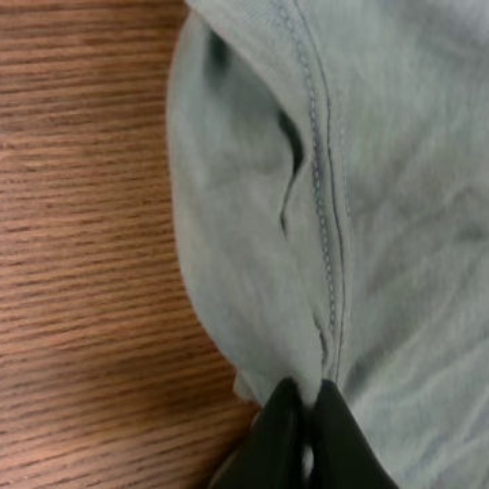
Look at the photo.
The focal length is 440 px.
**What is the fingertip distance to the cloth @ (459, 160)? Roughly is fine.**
7 centimetres.

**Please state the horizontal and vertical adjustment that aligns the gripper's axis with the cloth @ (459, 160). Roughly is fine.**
Right 4 centimetres, up 4 centimetres.

